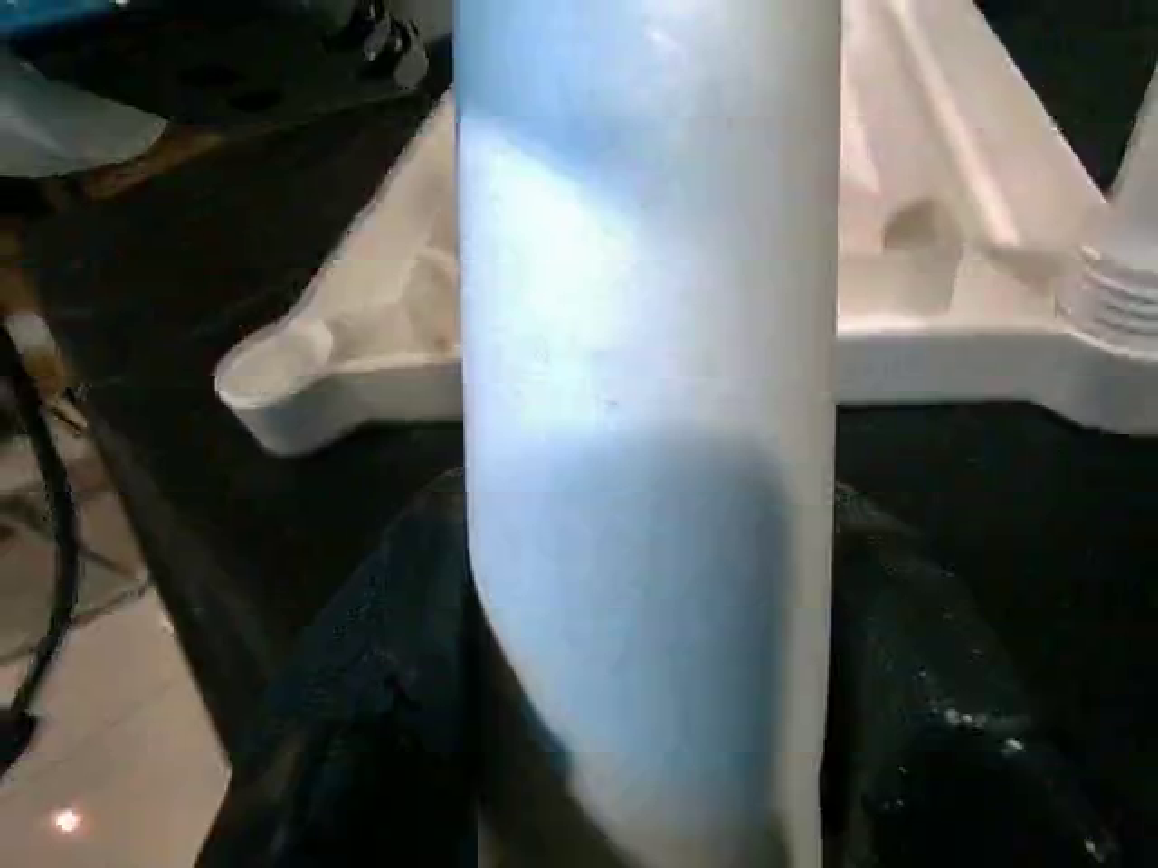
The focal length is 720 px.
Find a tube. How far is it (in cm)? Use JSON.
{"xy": [648, 143], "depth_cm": 6.5}
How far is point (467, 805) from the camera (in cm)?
7.5
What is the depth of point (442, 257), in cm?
35.4
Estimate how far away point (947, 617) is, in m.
0.070
